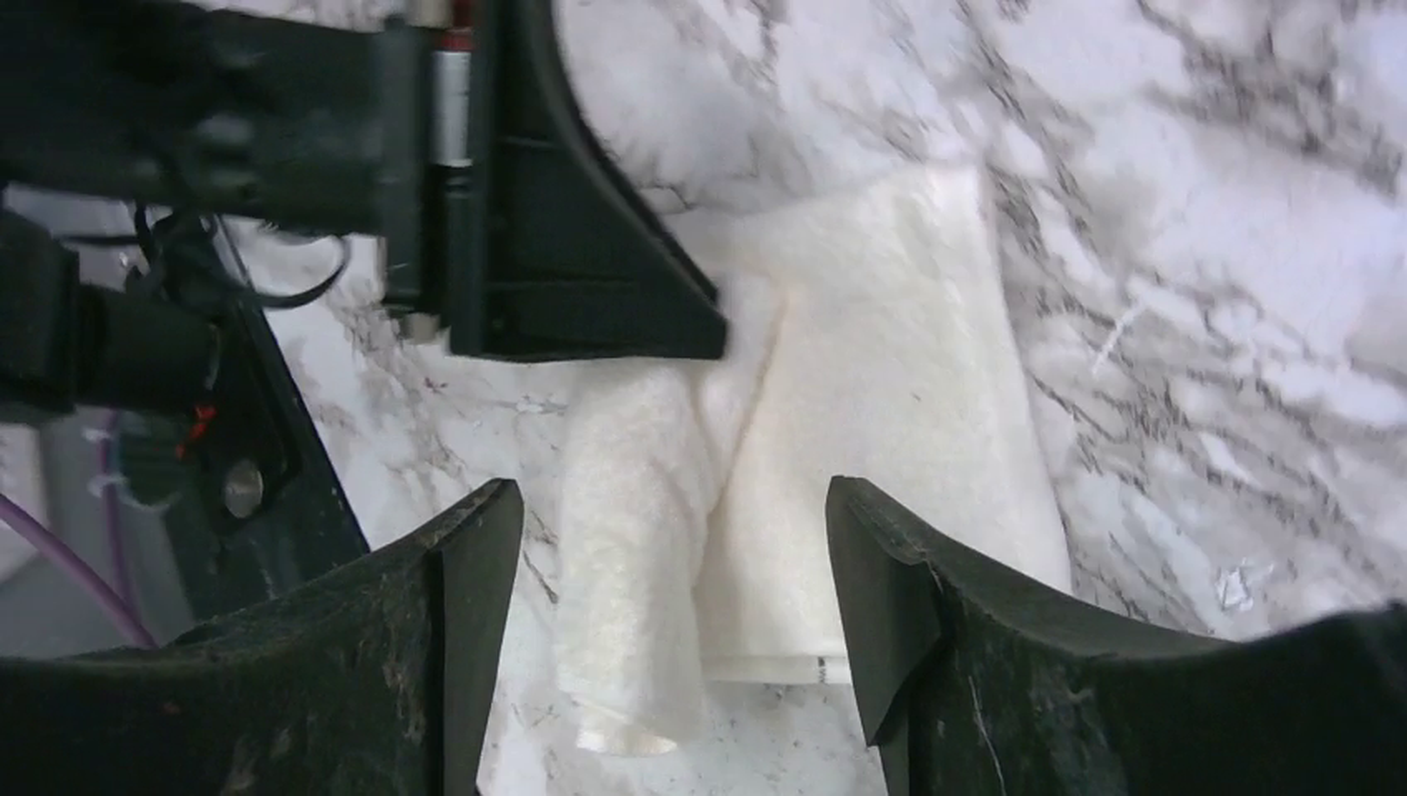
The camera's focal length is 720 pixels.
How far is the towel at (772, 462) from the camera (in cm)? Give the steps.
Physical span ~ 15.1 cm
Edge pixels: (560, 510), (1027, 405)
Span in the image = sqrt((1027 - 560)**2 + (510 - 405)**2) = 479 px
Distance = focal length * physical span / span in the image = 720 * 15.1 / 479 = 22.7 cm
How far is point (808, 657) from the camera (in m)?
0.246
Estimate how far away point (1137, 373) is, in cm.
21.6
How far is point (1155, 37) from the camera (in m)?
0.224
